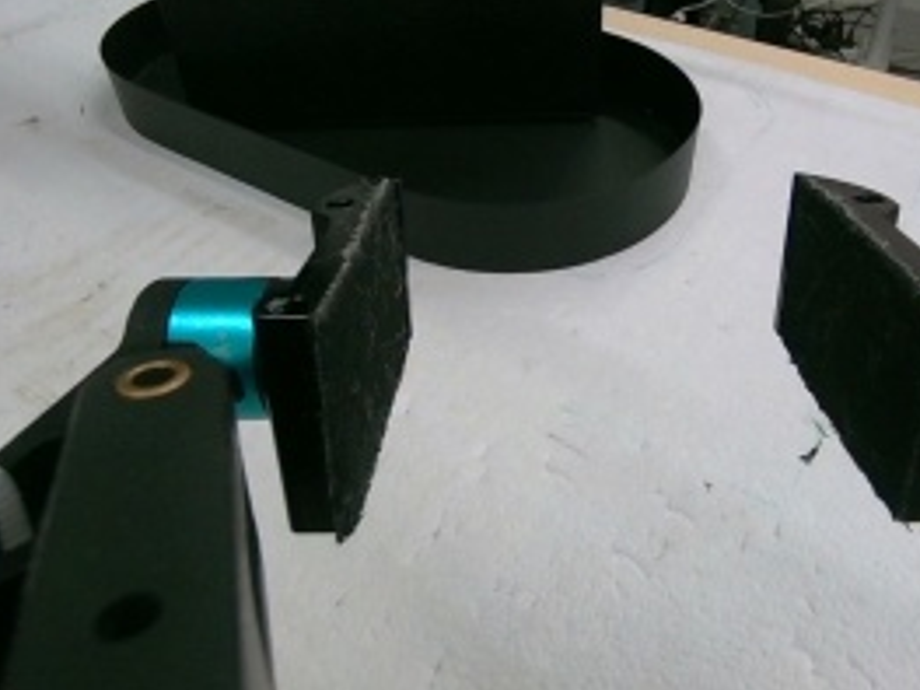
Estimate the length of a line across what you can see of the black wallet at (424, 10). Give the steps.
True size: about 18.5 cm
Edge pixels: (161, 18), (598, 6)
Size in the image = sqrt((598 - 161)^2 + (18 - 6)^2) = 437 px
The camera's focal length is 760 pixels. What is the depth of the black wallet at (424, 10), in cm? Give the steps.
Distance from the camera = focal length * true size / size in the image = 760 * 18.5 / 437 = 32.2 cm
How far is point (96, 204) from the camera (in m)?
0.305
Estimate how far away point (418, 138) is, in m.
0.345
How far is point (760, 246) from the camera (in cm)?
28.5
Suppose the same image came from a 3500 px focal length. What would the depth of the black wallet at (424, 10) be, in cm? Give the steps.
Distance from the camera = focal length * true size / size in the image = 3500 * 18.5 / 437 = 148.2 cm
